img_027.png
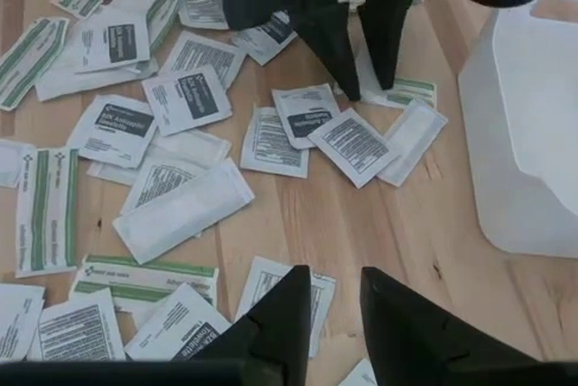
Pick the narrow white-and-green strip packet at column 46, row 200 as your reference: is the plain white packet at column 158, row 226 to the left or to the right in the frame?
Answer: Right.
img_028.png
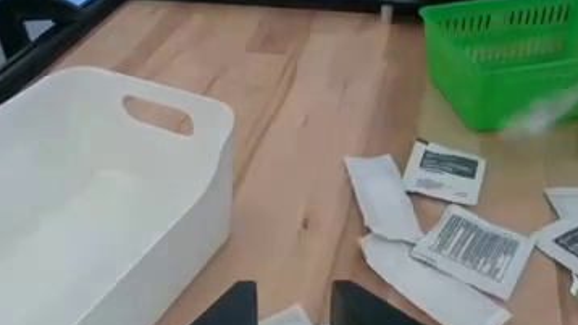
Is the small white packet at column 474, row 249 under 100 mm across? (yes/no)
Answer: Yes.
